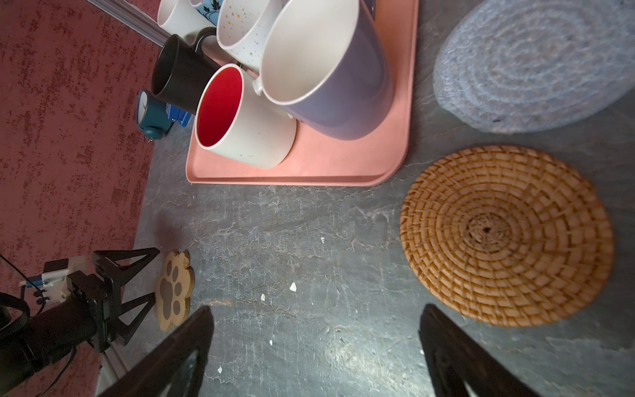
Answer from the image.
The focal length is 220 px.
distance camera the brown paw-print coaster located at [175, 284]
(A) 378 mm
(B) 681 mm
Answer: A
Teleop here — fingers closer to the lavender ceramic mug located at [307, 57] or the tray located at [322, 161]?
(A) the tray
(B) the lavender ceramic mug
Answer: A
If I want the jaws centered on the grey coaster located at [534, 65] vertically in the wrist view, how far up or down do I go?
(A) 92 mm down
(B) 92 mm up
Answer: B
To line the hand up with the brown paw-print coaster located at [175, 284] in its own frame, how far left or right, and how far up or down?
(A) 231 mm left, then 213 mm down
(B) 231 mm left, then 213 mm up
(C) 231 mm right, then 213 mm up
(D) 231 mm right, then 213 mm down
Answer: A
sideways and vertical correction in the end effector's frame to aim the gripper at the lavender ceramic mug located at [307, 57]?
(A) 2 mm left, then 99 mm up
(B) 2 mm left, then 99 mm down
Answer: A
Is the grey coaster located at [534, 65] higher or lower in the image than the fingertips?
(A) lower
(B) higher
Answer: B
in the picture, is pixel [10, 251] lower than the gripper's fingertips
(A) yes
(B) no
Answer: B
